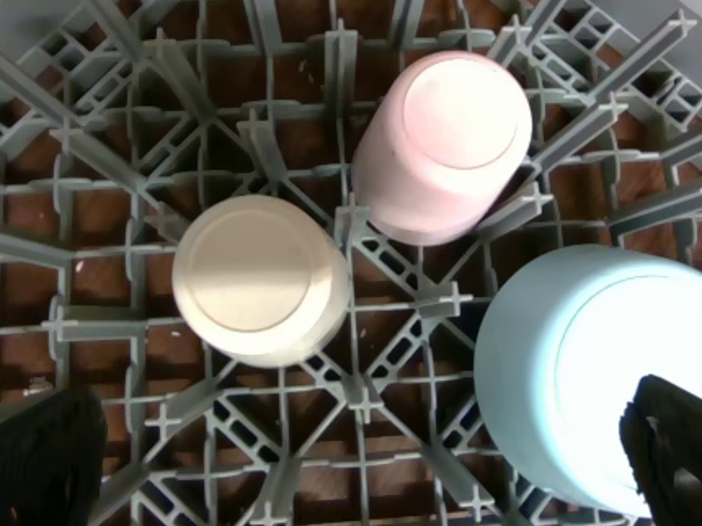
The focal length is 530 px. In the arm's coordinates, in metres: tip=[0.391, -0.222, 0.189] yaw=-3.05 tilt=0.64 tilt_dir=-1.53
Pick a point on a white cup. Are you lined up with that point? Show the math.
White cup: pixel (260, 281)
Where the gripper would land, going straight down: (343, 375)
Error right in the image ≈ -0.031 m
Error up in the image ≈ 0.036 m
Image right, in the arm's axes = (cos(yaw), sin(yaw)) = (cos(-3.05), sin(-3.05)) = (-0.996, -0.091)
Image up, in the arm's axes = (-sin(yaw), cos(yaw)) = (0.091, -0.996)
Move = error right × image right + error up × image up = -0.031 × (-0.996, -0.091) + 0.036 × (0.091, -0.996) = (0.034, -0.033) m
New position = tip + move = (0.391, -0.222) + (0.034, -0.033) = (0.425, -0.255) m
Length of the move = √(0.034² + (-0.033)²) = 0.047 m
Lined up (within 0.02 m)? 0.047 ≥ 0.02, so no
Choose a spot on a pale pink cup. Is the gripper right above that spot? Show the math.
Pale pink cup: pixel (446, 139)
Where the gripper would land, going straight down: (343, 375)
Error right in the image ≈ 0.037 m
Error up in the image ≈ 0.091 m
Image right, in the arm's axes = (cos(yaw), sin(yaw)) = (cos(-3.05), sin(-3.05)) = (-0.996, -0.091)
Image up, in the arm's axes = (-sin(yaw), cos(yaw)) = (0.091, -0.996)
Move = error right × image right + error up × image up = 0.037 × (-0.996, -0.091) + 0.091 × (0.091, -0.996) = (-0.029, -0.094) m
New position = tip + move = (0.391, -0.222) + (-0.029, -0.094) = (0.362, -0.316) m
Length of the move = √((-0.029)² + (-0.094)²) = 0.098 m
Lined up (within 0.02 m)? 0.098 ≥ 0.02, so no
